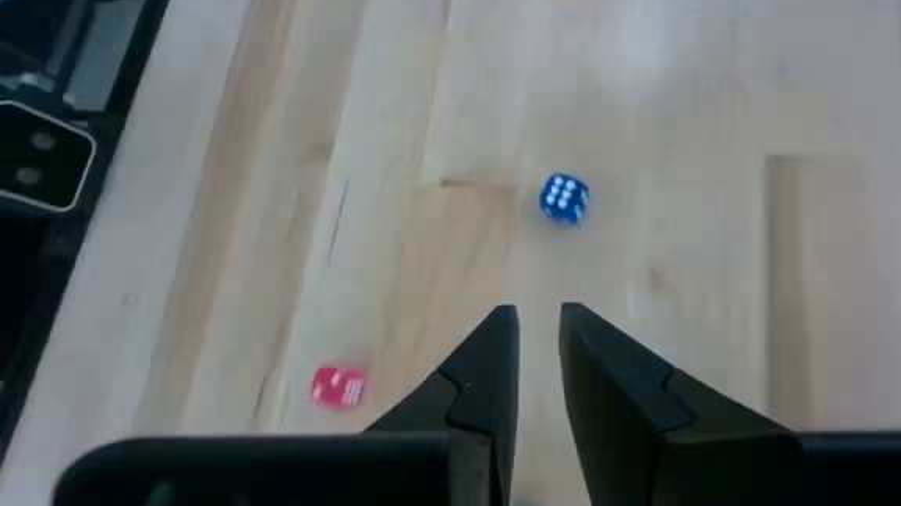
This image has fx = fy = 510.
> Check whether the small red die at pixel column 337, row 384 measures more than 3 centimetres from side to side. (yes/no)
no
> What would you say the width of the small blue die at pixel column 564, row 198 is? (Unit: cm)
1.8 centimetres
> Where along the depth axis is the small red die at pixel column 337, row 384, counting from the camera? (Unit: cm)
18.7 centimetres
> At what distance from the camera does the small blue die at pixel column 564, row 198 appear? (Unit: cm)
18.0 centimetres
